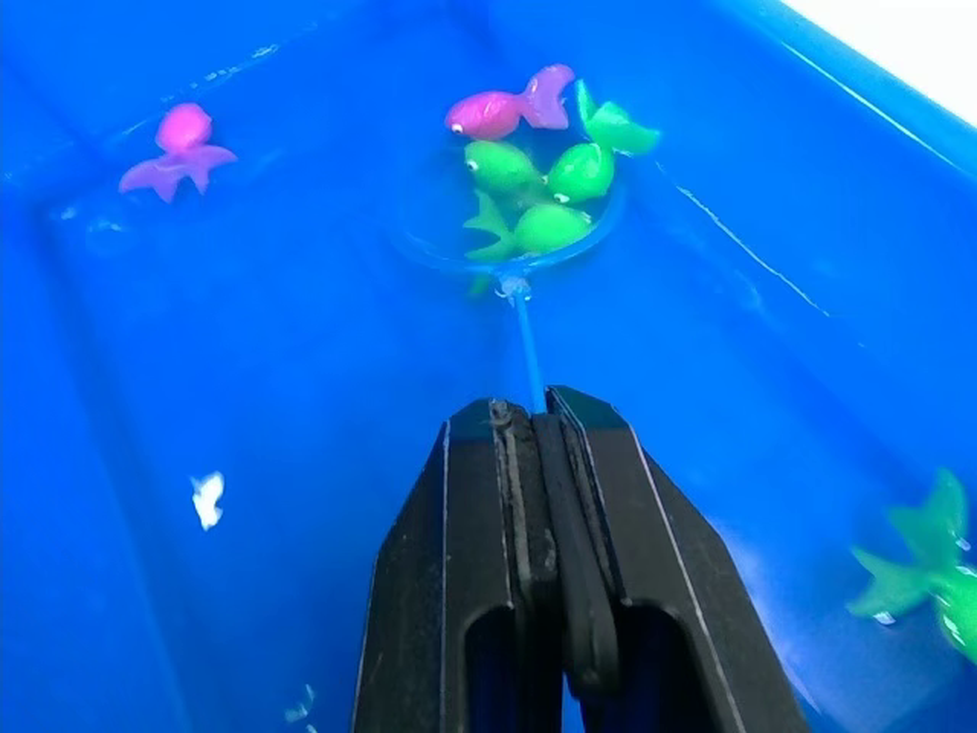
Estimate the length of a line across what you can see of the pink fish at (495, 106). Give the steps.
Physical size ≈ 3.4 cm
Opposite edges: (448, 114), (559, 97)
Size in the image = √((559 - 448)² + (114 - 97)²) = 112 px
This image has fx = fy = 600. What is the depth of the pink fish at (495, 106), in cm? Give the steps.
Depth = focal length × physical size / size in the image = 600 × 3.4 / 112 = 18.2 cm
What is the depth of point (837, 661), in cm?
11.6
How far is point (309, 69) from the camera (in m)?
0.204
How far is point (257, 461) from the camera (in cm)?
15.0
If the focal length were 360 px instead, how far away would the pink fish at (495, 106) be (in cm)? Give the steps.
Depth = focal length × physical size / size in the image = 360 × 3.4 / 112 = 10.9 cm
